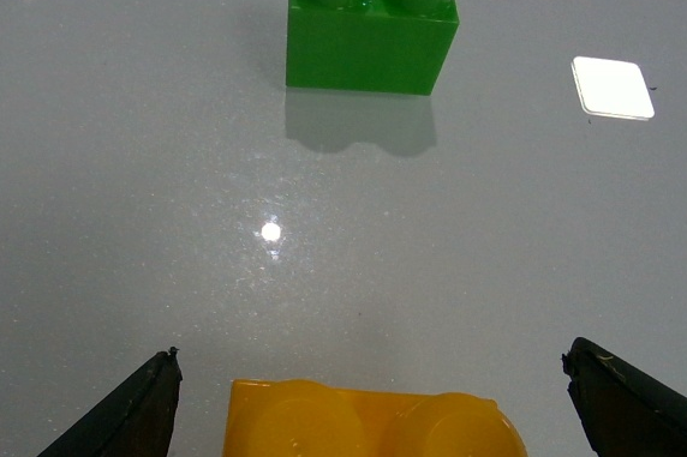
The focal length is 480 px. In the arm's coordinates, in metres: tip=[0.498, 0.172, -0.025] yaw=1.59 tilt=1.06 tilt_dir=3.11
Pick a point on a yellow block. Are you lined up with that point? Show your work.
Yellow block: pixel (371, 454)
Going straight down, the gripper lands at: (322, 403)
Error right in the picture: about 0.003 m
Error up in the picture: about -0.022 m
Picture right, in the arm's axes = (cos(yaw), sin(yaw)) = (cos(1.59), sin(1.59)) = (-0.019, 1.000)
Picture up, in the arm's axes = (-sin(yaw), cos(yaw)) = (-1.000, -0.019)
Move = error right * picture right + error up * picture up = 0.003 * (-0.019, 1.000) + (-0.022) * (-1.000, -0.019) = (0.022, 0.003) m
Target = tip + move = (0.498, 0.172) + (0.022, 0.003) = (0.520, 0.175) m
Length of the move = sqrt(0.022^2 + 0.003^2) = 0.022 m
Lined up (within 0.02 m)? 0.022 >= 0.02, so no
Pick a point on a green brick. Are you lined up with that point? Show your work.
Green brick: pixel (371, 20)
Going straight down, the gripper lands at: (322, 403)
Error right in the picture: about 0.010 m
Error up in the picture: about 0.125 m
Picture right, in the arm's axes = (cos(yaw), sin(yaw)) = (cos(1.59), sin(1.59)) = (-0.019, 1.000)
Picture up, in the arm's axes = (-sin(yaw), cos(yaw)) = (-1.000, -0.019)
Move = error right * picture right + error up * picture up = 0.010 * (-0.019, 1.000) + 0.125 * (-1.000, -0.019) = (-0.125, 0.008) m
Target = tip + move = (0.498, 0.172) + (-0.125, 0.008) = (0.373, 0.180) m
Length of the move = sqrt((-0.125)^2 + 0.008^2) = 0.125 m
Lined up (within 0.02 m)? 0.125 >= 0.02, so no
